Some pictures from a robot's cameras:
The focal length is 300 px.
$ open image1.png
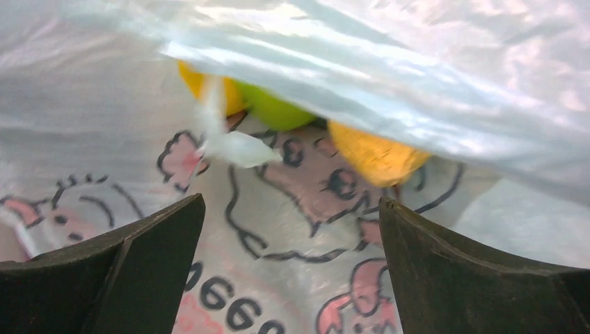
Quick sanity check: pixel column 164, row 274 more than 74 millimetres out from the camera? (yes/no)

Yes

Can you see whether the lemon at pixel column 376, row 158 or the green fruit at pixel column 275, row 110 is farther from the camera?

green fruit

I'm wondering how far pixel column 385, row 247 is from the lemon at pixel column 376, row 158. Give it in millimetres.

49

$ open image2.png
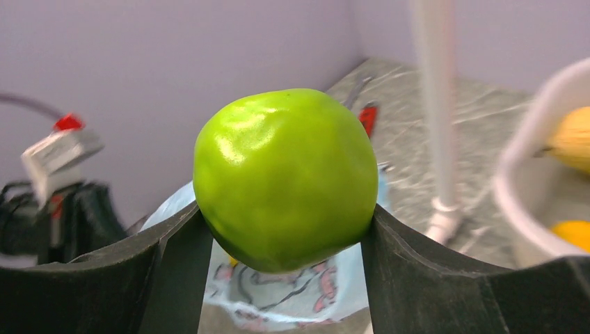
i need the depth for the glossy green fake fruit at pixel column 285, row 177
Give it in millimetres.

98

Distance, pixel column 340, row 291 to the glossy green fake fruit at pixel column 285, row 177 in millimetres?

315

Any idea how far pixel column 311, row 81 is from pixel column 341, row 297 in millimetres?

592

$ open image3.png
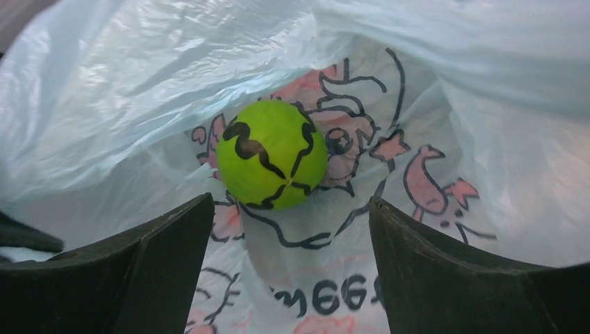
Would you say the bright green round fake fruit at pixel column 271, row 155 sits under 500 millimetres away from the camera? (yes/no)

Yes

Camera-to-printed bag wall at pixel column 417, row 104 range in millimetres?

230

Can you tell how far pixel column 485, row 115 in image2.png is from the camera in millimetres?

537

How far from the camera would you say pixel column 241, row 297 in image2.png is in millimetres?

470

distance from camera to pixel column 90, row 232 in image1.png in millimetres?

258

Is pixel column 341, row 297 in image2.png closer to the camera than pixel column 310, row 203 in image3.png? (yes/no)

No

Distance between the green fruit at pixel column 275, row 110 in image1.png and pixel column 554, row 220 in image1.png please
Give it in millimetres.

182

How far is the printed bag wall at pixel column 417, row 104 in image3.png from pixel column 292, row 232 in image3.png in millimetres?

144

